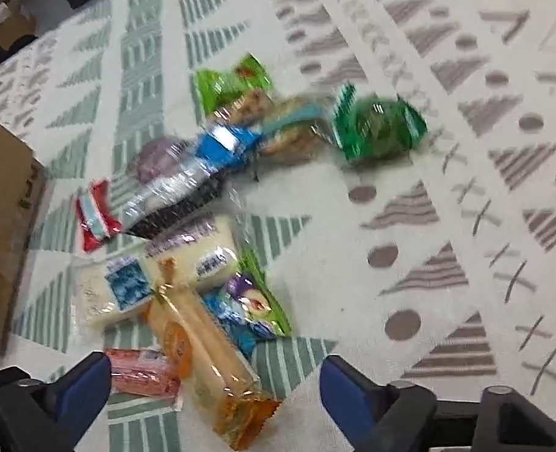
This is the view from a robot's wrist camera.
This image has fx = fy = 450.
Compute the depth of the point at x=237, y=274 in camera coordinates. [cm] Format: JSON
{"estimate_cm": 24.1}
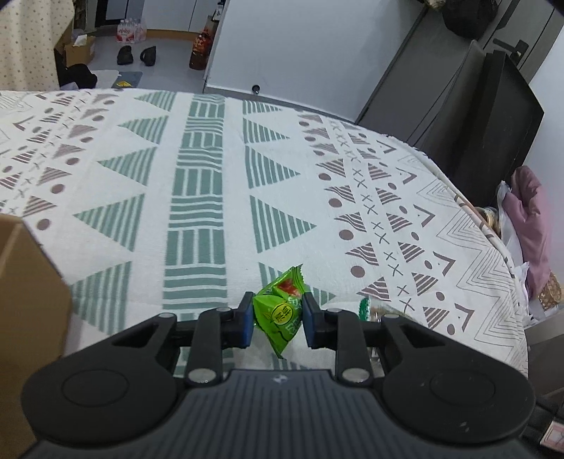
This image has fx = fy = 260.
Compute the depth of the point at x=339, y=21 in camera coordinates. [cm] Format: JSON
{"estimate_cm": 93.9}
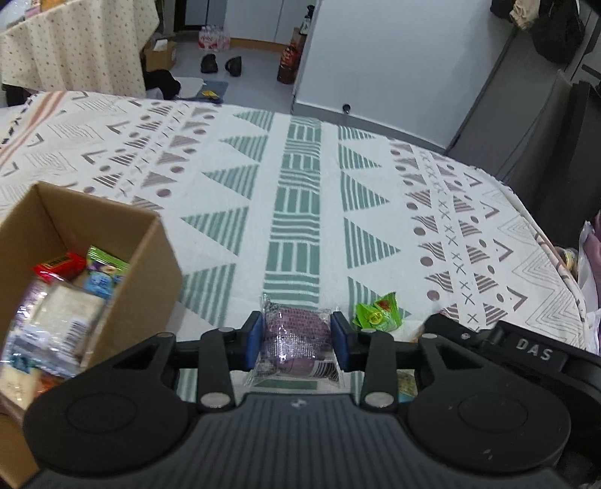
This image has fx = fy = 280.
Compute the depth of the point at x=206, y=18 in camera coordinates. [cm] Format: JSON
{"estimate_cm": 205.3}
